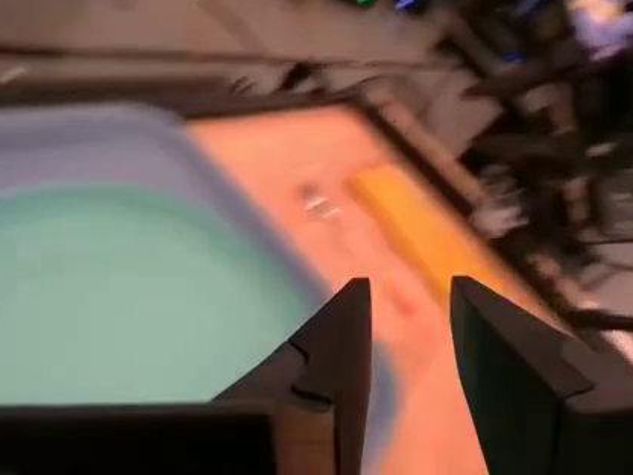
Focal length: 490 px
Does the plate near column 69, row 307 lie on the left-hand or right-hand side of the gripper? left
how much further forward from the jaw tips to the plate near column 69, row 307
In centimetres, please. 15.9
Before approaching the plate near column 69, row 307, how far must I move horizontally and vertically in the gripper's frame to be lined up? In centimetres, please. left by 18.7 and down by 10.2
